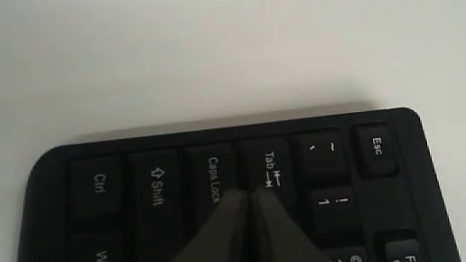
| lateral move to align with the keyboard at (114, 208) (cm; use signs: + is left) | +4.3 |
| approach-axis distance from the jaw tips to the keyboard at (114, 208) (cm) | 2.4 |
